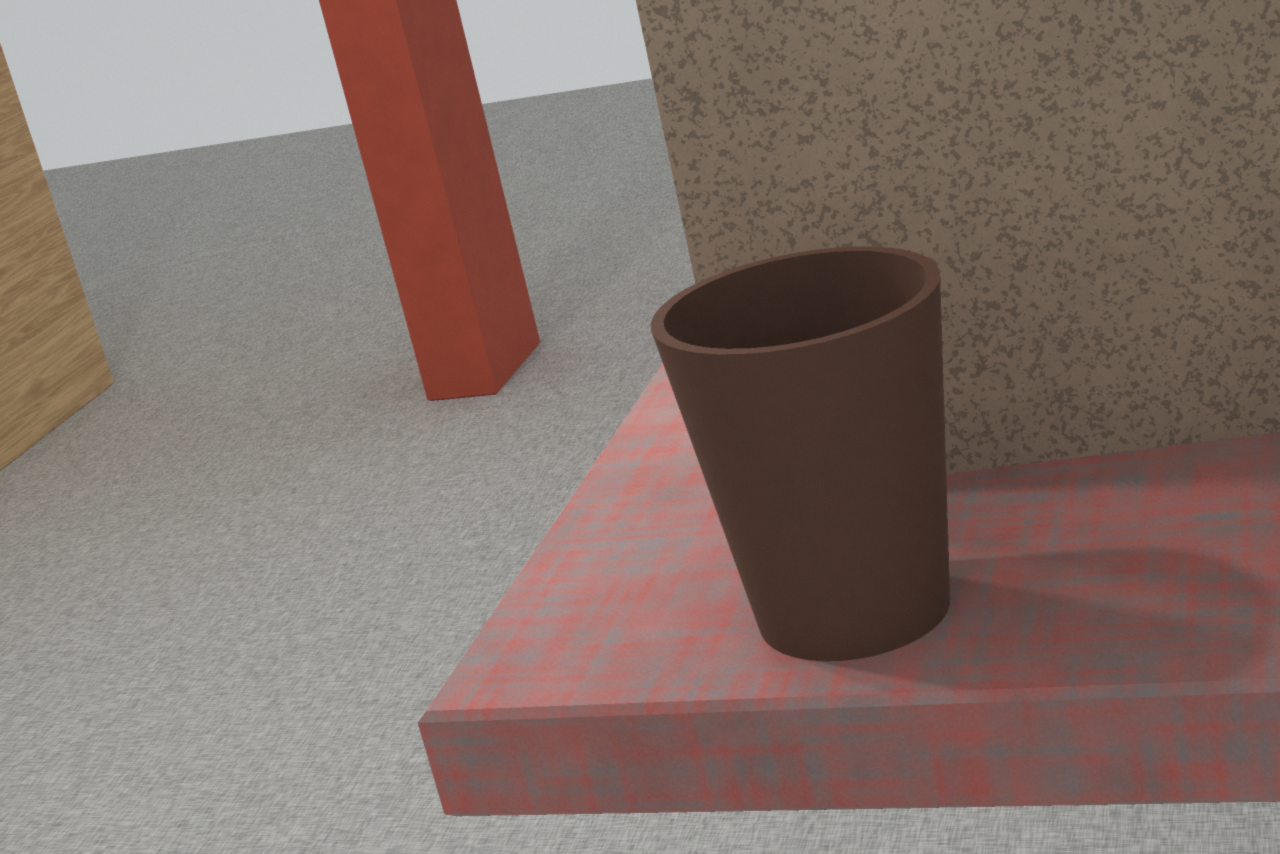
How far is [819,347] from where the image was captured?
40.0 cm

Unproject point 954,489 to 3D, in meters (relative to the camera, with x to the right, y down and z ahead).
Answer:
(0.083, 0.016, 0.509)

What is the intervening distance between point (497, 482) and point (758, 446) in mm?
2452

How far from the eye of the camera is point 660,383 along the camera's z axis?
0.630 metres

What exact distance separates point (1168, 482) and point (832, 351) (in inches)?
5.13

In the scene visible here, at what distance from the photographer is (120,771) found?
2.275 meters

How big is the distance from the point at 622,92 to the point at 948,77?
15.840 ft

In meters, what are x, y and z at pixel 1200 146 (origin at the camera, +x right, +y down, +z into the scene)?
(0.138, -0.069, 0.474)

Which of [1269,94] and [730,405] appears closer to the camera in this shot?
[730,405]

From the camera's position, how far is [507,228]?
330.5cm

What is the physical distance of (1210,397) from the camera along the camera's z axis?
1.638 ft

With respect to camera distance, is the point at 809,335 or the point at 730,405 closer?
the point at 730,405

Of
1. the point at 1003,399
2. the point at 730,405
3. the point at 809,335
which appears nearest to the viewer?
the point at 730,405

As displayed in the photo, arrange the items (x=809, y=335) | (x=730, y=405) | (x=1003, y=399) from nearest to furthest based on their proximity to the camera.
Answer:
(x=730, y=405), (x=809, y=335), (x=1003, y=399)

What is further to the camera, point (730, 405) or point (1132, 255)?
point (1132, 255)

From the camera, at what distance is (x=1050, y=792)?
1.373 ft

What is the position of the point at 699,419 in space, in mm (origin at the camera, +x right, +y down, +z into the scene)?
(13, -2, 423)

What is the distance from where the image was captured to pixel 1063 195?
1.589 feet

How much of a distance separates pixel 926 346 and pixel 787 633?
0.075 meters

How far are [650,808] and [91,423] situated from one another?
3241 millimetres

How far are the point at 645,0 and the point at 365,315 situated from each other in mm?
3361

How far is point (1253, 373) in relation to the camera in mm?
495

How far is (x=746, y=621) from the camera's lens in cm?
46.6
